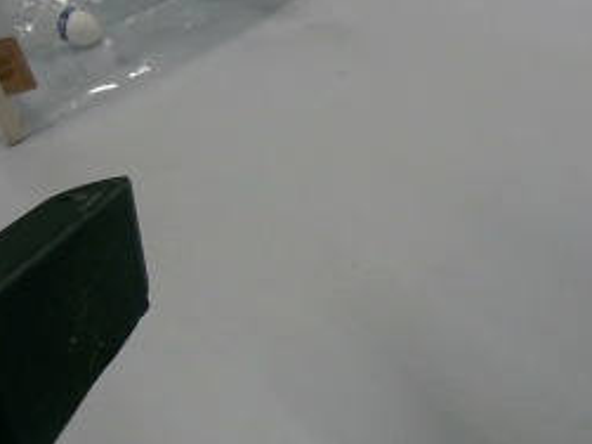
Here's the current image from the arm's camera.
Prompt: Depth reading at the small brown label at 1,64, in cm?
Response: 31.0

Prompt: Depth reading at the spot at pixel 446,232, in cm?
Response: 20.7

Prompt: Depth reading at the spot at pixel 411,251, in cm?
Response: 20.4

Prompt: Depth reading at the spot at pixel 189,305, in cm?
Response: 21.4

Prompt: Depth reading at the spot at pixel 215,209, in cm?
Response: 25.1

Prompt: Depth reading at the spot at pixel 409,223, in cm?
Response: 21.5

